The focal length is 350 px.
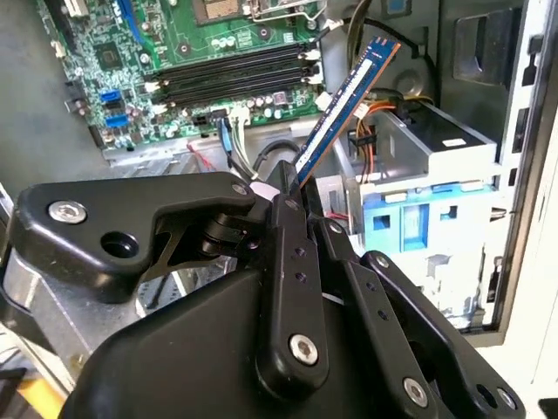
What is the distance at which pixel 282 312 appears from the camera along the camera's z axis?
7.1 centimetres

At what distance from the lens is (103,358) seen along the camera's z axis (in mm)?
54

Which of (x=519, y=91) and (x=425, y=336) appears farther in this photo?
(x=519, y=91)

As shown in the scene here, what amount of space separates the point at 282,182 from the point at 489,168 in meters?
0.15

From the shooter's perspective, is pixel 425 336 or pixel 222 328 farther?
pixel 425 336

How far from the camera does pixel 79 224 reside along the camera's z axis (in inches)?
2.68

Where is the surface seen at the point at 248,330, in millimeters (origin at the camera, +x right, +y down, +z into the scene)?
(-6, 25, 71)

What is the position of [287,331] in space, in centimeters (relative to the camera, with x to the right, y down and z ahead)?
(0.2, 2.4, 6.7)

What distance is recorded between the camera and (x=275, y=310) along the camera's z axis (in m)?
0.07

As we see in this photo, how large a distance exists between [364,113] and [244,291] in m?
0.26

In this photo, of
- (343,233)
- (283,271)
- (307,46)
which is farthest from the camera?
(307,46)

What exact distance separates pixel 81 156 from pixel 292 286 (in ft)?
1.09

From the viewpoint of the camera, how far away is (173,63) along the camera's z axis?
1.058ft

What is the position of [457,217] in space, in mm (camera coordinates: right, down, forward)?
(117, 6, 224)

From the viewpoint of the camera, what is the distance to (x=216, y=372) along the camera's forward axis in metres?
0.06

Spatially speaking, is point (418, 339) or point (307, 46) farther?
point (307, 46)

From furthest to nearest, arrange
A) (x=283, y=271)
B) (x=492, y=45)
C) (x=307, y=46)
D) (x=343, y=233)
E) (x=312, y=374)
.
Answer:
(x=307, y=46), (x=492, y=45), (x=343, y=233), (x=283, y=271), (x=312, y=374)

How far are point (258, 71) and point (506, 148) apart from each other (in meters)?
0.21

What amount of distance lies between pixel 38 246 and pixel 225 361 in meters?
0.04

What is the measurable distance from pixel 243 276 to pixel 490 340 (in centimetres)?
27.7

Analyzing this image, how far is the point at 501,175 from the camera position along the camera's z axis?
0.703 feet

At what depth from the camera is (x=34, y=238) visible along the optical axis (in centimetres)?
6.3

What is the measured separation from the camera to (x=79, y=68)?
1.061 feet
